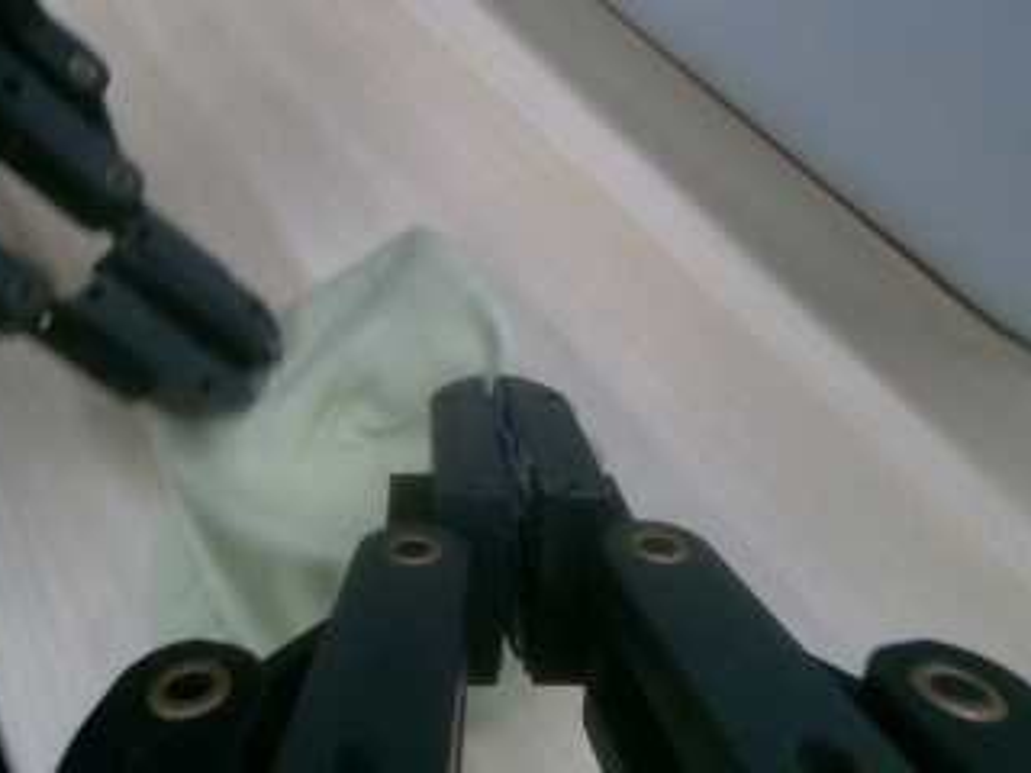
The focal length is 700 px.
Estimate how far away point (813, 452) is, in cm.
15.9
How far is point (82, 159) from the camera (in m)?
0.138
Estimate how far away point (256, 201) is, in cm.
20.4
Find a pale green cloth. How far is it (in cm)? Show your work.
Position in the image: (278, 468)
Endpoints: (153, 579), (505, 312)
Span in pixels = sqrt((505 - 153)**2 + (579 - 312)**2) = 442 px
Physical span ~ 10.5 cm
Depth = focal length * physical span / span in pixels = 700 * 10.5 / 442 = 16.6 cm
